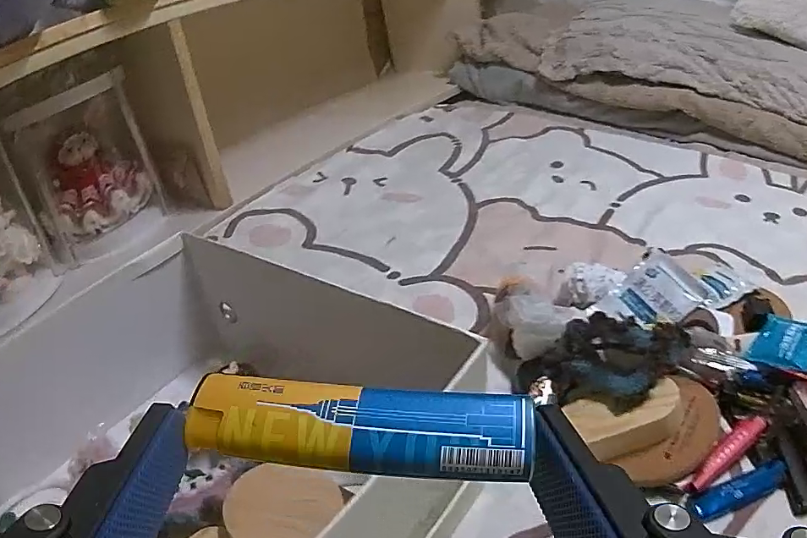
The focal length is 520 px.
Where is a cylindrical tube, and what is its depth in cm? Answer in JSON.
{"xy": [419, 434], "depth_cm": 10.2}
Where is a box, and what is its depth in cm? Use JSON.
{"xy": [193, 304], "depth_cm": 41.5}
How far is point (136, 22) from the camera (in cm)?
48.1
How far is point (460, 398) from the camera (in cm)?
10.7
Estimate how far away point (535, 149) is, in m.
0.724
